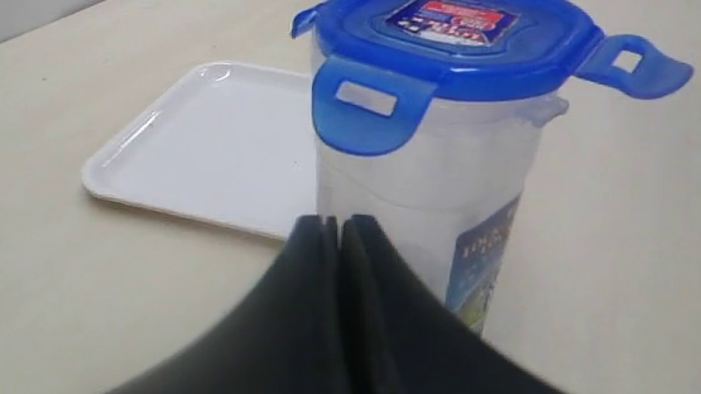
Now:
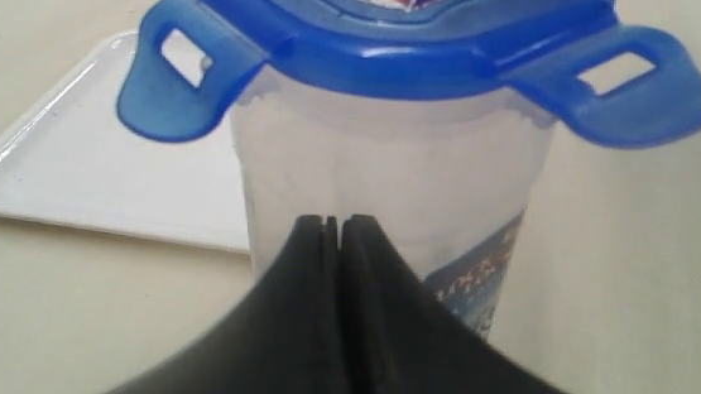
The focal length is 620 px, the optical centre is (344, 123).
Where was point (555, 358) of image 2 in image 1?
[556, 347]
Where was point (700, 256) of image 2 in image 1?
[691, 282]
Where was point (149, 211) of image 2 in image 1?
[229, 207]
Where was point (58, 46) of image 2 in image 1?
[154, 70]
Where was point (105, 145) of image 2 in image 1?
[193, 153]
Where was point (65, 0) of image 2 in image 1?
[158, 33]
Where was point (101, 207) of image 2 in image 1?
[191, 201]
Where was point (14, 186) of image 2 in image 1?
[122, 179]
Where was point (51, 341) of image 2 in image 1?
[152, 297]
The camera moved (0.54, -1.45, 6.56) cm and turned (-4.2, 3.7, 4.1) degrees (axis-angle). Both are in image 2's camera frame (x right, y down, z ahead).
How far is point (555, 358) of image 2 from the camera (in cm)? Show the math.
Same point in image 1: (556, 347)
Lens distortion: small
Corrected for the turn = (556, 347) rotated by (4.2, -3.7, -4.1) degrees = (521, 279)
Disparity in y = 279 − 358 = -79 px
Pixels from centre = 279 − 123 = 156 px
Depth = (focal length × move down − pixels from centre × move ahead) ÷ disparity = (620 × (-1.45) − 156 × 6.56) ÷ (-79) = (-899 − 1023.36) ÷ (-79) = -1922.36 ÷ (-79) = 24.3 cm
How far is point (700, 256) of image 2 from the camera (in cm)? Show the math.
Same point in image 1: (691, 282)
Lens distortion: small
Corrected for the turn = (691, 282) rotated by (4.2, -3.7, -4.1) degrees = (644, 208)
Disparity in x = 644 − 700 = -56 px
Pixels from centre = 644 − 344 = 300 px
Depth = (focal length × move right − pixels from centre × move ahead) ÷ disparity = (620 × 0.54 − 300 × 6.56) ÷ (-56) = (334.8 − 1968) ÷ (-56) = -1633.2 ÷ (-56) = 29.2 cm
